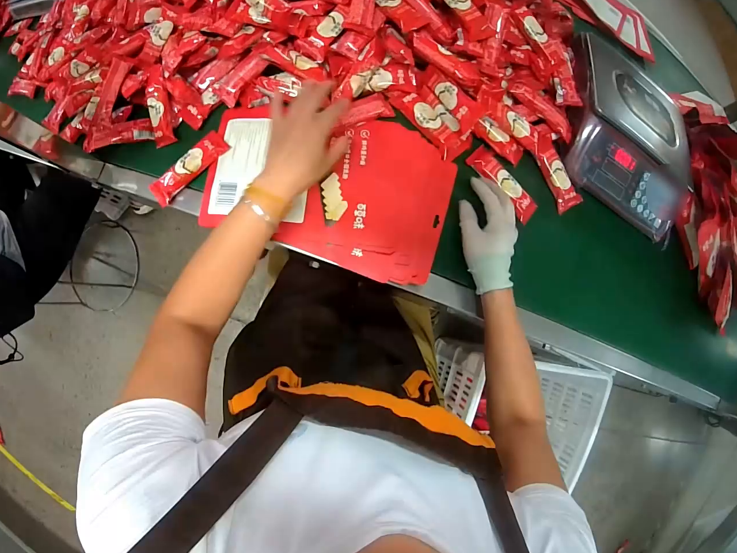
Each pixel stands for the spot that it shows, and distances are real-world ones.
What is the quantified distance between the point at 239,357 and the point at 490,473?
413mm

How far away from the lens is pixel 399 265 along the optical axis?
0.495 meters

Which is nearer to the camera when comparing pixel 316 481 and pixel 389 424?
pixel 316 481

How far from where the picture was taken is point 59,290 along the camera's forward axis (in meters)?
1.028

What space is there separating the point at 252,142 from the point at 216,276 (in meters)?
0.247

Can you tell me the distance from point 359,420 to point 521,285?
1.240ft

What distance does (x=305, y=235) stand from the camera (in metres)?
0.497

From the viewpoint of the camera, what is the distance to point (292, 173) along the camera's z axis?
0.390m

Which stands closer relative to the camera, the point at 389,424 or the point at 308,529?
the point at 308,529

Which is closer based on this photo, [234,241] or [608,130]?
[234,241]

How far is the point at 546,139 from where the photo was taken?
0.522 m

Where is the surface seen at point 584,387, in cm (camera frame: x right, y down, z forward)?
(69.2, 34.2, 91.9)

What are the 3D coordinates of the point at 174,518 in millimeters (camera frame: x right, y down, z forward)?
(-99, 138, 140)

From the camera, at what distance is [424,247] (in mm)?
503

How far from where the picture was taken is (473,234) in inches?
18.15

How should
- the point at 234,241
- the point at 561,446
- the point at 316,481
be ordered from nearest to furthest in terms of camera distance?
the point at 316,481 < the point at 234,241 < the point at 561,446

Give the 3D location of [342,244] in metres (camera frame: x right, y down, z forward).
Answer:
(-0.036, -0.045, 0.495)

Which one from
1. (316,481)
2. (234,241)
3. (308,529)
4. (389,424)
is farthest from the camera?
(234,241)

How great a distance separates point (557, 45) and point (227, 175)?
61.2 cm

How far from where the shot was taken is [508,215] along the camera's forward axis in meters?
0.458

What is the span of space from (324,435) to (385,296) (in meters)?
0.392

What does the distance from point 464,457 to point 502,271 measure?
0.889ft

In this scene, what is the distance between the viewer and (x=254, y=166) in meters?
0.488
